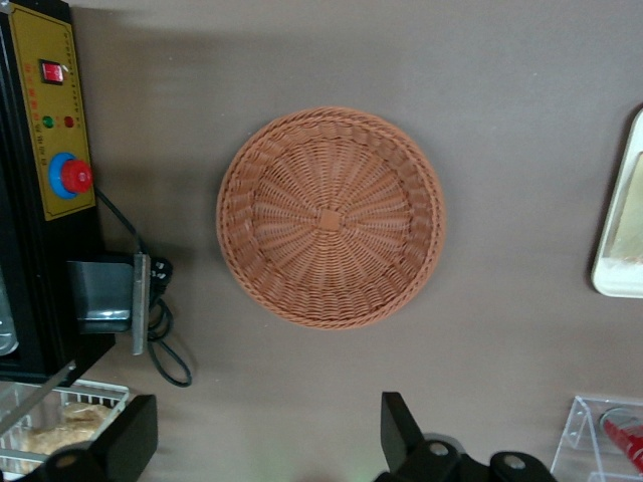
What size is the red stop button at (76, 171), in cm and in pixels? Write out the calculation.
Real size ≈ 4.2 cm
Edges: (76, 160), (76, 192)
Apparent size = 192 - 160 = 32 px
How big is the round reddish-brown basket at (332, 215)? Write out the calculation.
Real size ≈ 28.7 cm
Edges: (218, 218), (444, 218)
Apparent size = 444 - 218 = 226 px
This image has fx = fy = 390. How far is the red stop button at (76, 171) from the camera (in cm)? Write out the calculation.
Distance from the camera = focal length * real size / apparent size = 390 * 4.2 / 32 = 51.2 cm
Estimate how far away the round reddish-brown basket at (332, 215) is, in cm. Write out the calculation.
Distance from the camera = focal length * real size / apparent size = 390 * 28.7 / 226 = 49.5 cm
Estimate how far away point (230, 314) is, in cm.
60.8
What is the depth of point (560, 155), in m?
0.506
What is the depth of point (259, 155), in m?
0.493
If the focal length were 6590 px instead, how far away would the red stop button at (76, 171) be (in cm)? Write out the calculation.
Distance from the camera = focal length * real size / apparent size = 6590 * 4.2 / 32 = 864.9 cm
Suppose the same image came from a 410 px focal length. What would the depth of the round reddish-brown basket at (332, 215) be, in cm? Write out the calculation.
Distance from the camera = focal length * real size / apparent size = 410 * 28.7 / 226 = 52.1 cm
